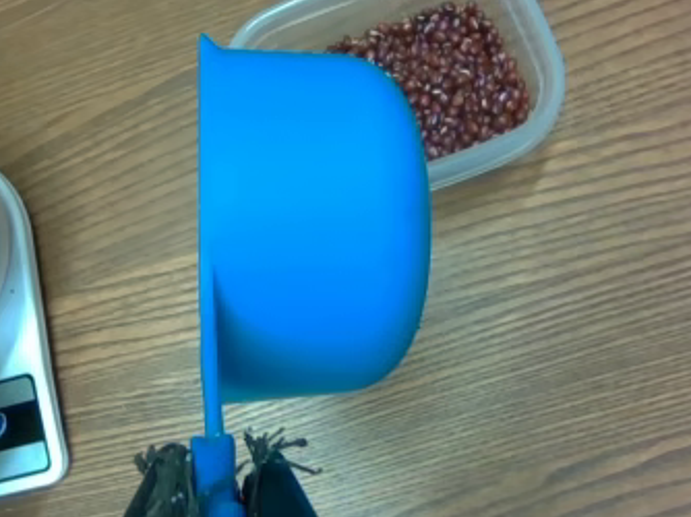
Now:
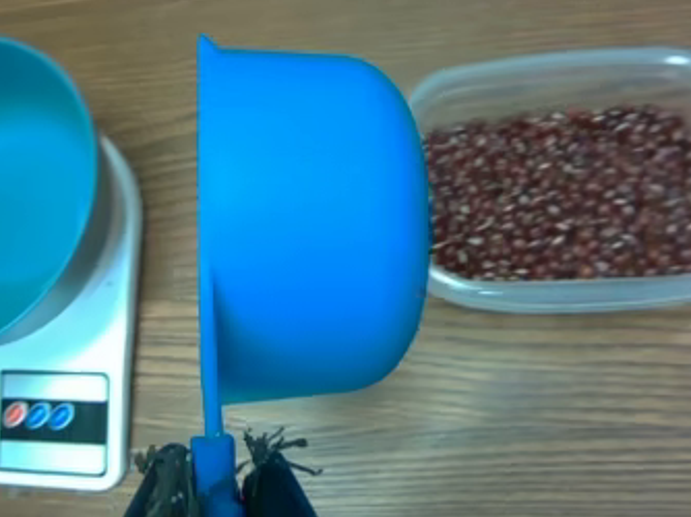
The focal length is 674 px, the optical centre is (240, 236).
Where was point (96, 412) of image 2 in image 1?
[27, 412]
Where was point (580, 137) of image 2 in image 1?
[395, 46]
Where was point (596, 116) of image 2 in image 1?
[406, 24]
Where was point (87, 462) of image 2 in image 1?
[31, 460]
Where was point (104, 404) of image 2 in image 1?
[34, 403]
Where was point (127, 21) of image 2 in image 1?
out of view
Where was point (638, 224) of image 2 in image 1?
[455, 106]
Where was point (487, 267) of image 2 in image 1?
hidden
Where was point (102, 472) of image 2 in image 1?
[47, 466]
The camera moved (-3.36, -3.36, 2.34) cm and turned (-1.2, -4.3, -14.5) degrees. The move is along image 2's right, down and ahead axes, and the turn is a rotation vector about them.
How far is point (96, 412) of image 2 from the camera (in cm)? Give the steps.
Same point in image 1: (27, 412)
Lens distortion: small
With the camera's turn undone = (27, 412) rotated by (1.2, 4.3, 14.5) degrees = (48, 342)
Disparity in y = 342 - 412 = -70 px
Pixels from centre = 342 - 236 = 106 px
Depth = (focal length · move down - pixels from centre · move ahead) / disparity = (674 · (-3.36) - 106 · 2.34) / (-70) = (-2264.64 - 248.04) / (-70) = -2512.68 / (-70) = 35.9 cm
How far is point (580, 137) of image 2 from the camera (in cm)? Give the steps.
Same point in image 1: (395, 46)
Lens distortion: small
With the camera's turn undone = (395, 46) rotated by (1.2, 4.3, 14.5) degrees = (496, 79)
Disparity in x = 496 - 580 = -84 px
Pixels from centre = 496 - 240 = 256 px
Depth = (focal length · move right - pixels from centre · move ahead) / disparity = (674 · (-3.36) - 256 · 2.34) / (-84) = (-2264.64 - 599.04) / (-84) = -2863.68 / (-84) = 34.1 cm
